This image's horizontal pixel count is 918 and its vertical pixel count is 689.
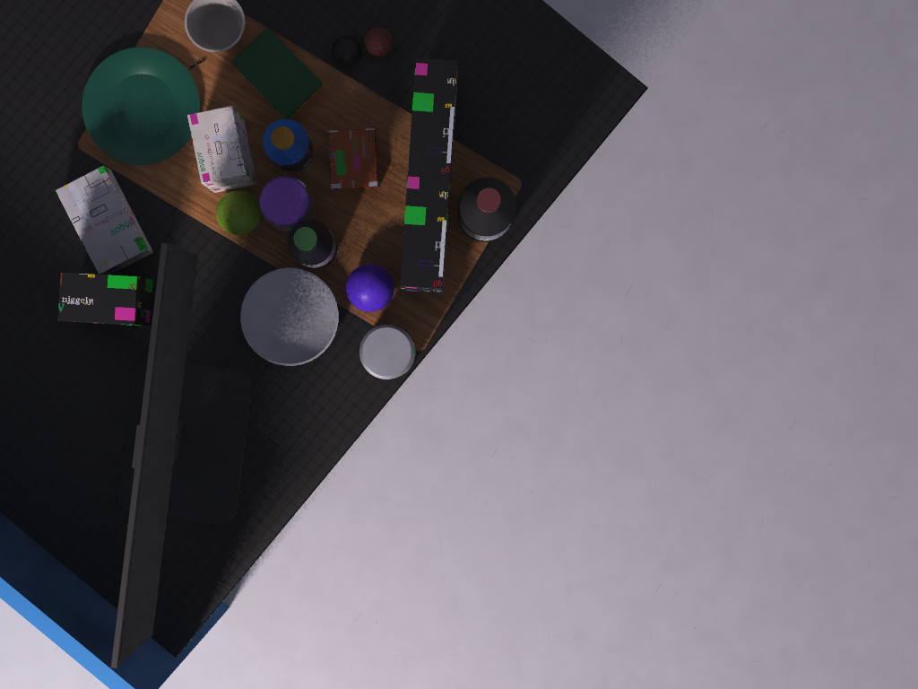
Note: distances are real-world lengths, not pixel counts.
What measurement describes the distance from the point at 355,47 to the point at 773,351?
1.08 m

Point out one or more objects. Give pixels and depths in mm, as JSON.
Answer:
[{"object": "jar", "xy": [286, 203], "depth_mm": 2985}, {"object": "ball", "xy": [378, 41], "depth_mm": 3055}]

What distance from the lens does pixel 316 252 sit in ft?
9.59

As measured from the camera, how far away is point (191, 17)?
302.9cm

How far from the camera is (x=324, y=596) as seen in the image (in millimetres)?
3780

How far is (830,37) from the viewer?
379.0 cm

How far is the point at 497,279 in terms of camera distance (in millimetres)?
3785

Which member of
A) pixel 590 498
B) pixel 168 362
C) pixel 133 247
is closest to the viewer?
pixel 168 362

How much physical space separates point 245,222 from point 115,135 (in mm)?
227

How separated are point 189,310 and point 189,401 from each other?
0.20m

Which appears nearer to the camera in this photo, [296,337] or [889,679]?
[296,337]

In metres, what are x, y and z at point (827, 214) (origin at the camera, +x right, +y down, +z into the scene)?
(0.630, -0.222, 3.788)

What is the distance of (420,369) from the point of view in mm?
3783

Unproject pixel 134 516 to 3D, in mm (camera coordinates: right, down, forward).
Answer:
(-387, 205, 2639)

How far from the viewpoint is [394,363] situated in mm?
2981

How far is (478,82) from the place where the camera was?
3096 millimetres

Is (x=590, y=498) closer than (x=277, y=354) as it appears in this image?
No

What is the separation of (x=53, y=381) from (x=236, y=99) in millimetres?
470
